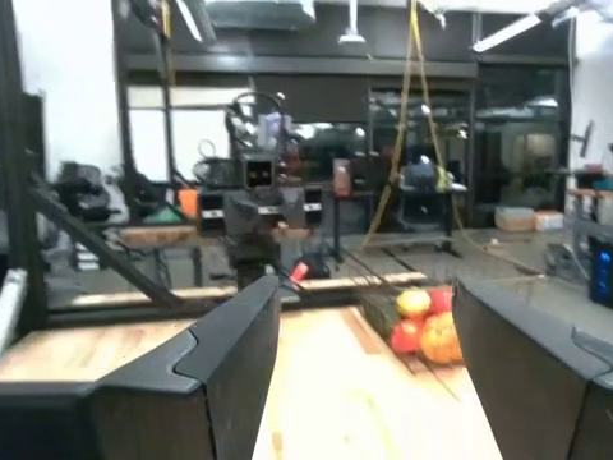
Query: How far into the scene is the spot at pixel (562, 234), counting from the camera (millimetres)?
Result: 4884
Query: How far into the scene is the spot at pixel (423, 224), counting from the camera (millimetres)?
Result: 4790
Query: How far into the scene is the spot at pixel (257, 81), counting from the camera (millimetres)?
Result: 4532
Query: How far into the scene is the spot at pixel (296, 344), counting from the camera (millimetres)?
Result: 636
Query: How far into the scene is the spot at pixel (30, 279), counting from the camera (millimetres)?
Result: 708
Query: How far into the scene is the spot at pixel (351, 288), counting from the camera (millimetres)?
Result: 835
